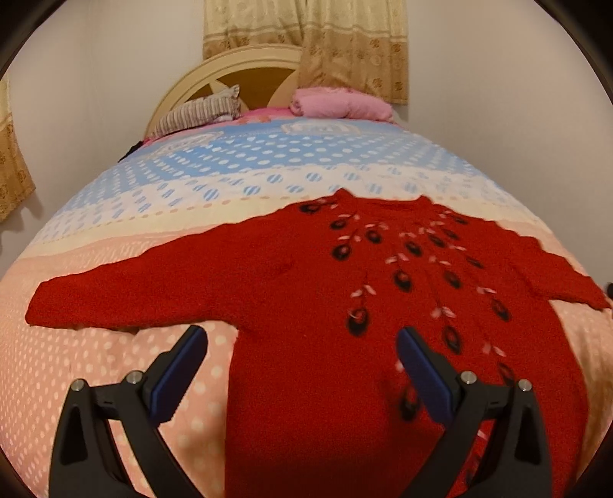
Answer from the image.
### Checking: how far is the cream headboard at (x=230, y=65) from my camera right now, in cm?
Somewhere near 107.9 centimeters.

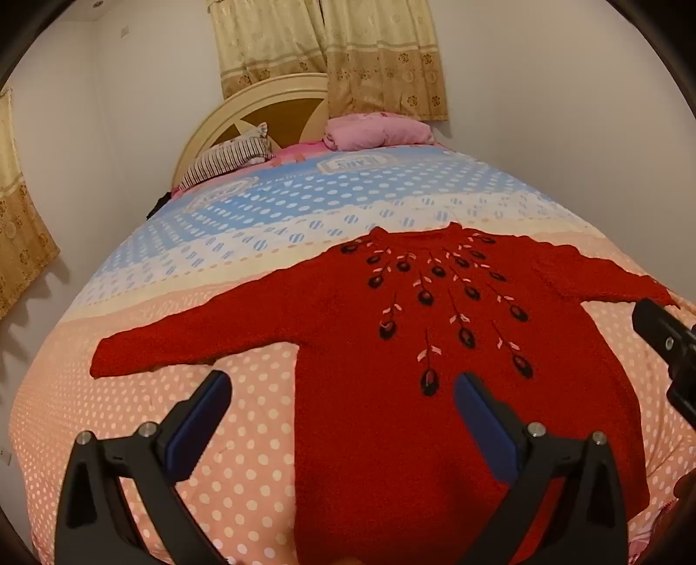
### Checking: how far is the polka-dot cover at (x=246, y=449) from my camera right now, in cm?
Somewhere near 19.0 centimeters.

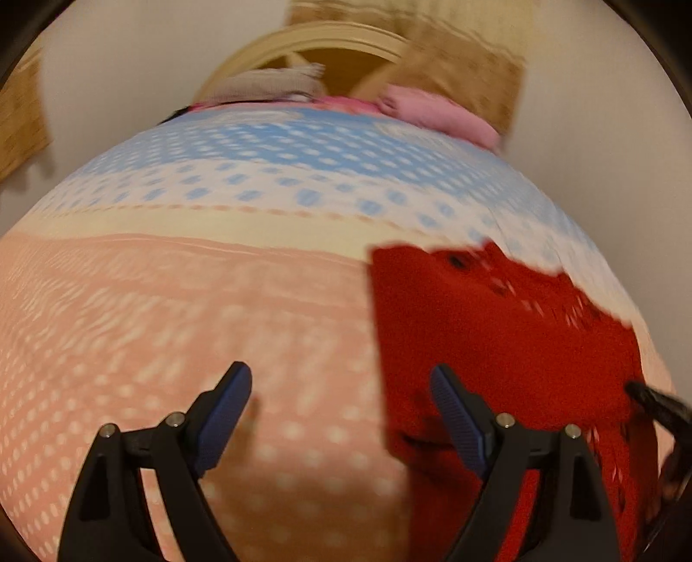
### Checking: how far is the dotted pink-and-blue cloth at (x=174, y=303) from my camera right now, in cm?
Somewhere near 16.3 centimeters.

